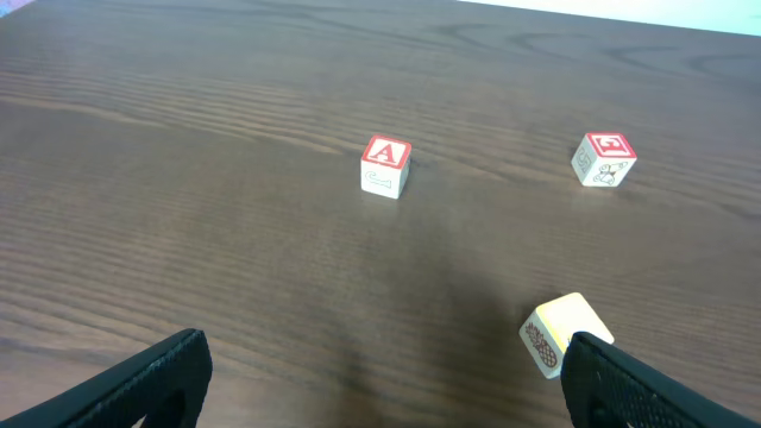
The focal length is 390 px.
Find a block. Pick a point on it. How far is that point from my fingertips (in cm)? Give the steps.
Where the fingertips would meet: at (379, 351), depth ~ 9.5 cm
Block: at (564, 316), depth ~ 19.9 cm
Forward = object depth - fingertip depth = 19.9 - 9.5 = 10.4 cm
Right of the fingertips ~ 9.5 cm
Down from the fingertips ~ 1.9 cm
Distance = sqrt(forward**2 + right**2 + down**2) = sqrt(10.4**2 + 9.5**2 + 1.9**2) = 14.2 cm
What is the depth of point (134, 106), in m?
0.349
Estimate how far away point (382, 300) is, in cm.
23.6
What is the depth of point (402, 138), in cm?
33.5
